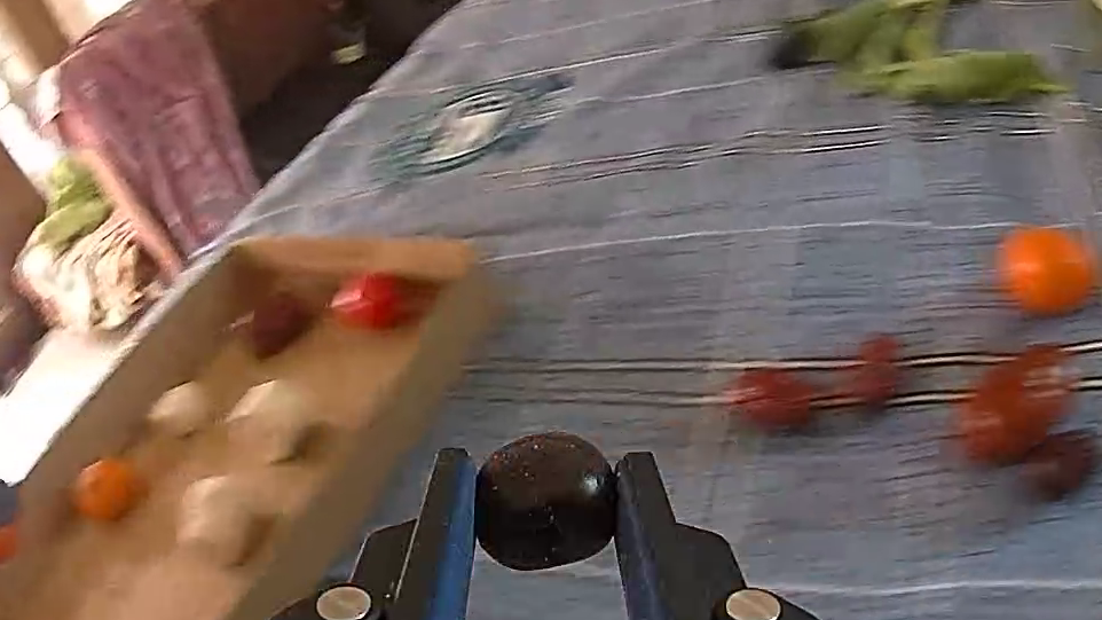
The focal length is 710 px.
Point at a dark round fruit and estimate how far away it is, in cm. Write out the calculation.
Pixel: (544, 488)
Edge pixels: (546, 433), (546, 567)
Size in pixels = 567 − 433 = 134 px
True size ≈ 2.5 cm
Depth = focal length × true size / size in pixels = 710 × 2.5 / 134 = 13.2 cm
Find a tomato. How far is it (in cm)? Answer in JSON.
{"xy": [1047, 266], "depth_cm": 19.9}
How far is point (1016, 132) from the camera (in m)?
0.278
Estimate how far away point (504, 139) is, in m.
0.462
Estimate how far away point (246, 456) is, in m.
0.308
